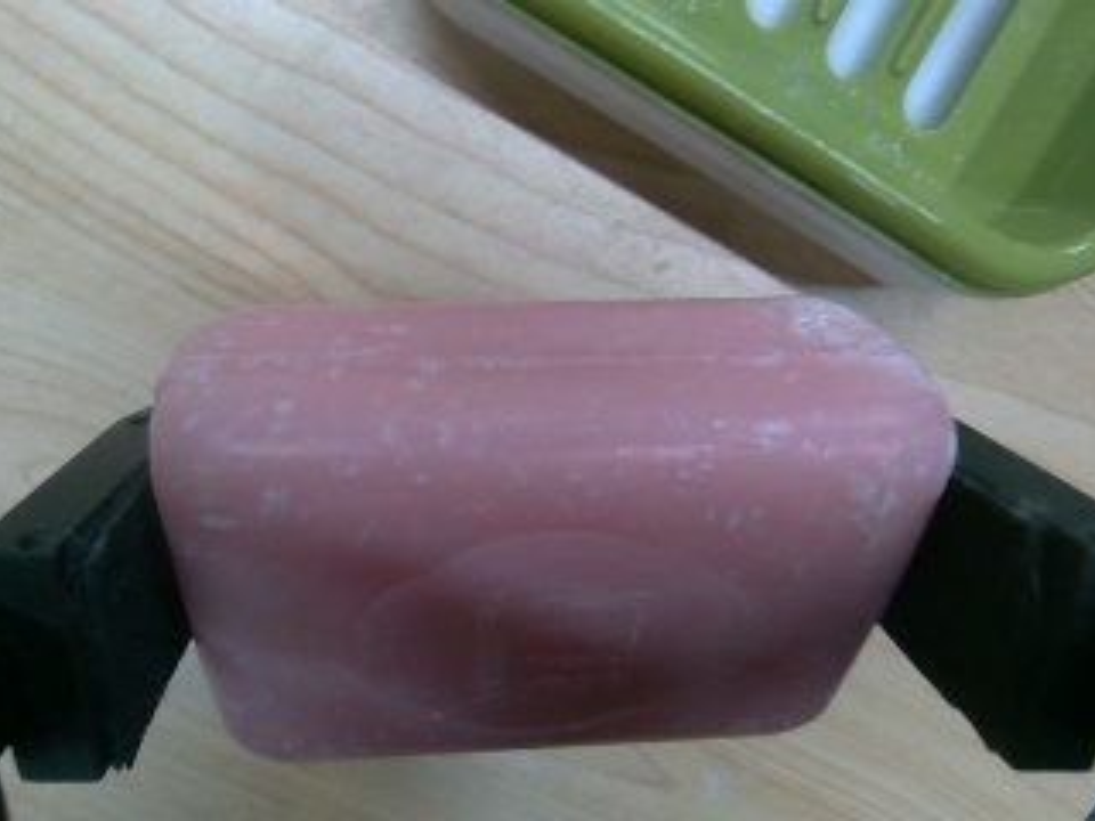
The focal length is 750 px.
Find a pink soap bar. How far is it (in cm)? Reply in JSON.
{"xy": [542, 521], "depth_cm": 6.3}
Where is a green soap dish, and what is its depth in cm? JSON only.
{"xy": [966, 135], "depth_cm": 12.6}
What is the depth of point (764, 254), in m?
0.142
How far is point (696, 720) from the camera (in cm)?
8.1
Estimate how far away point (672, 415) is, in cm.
6.2
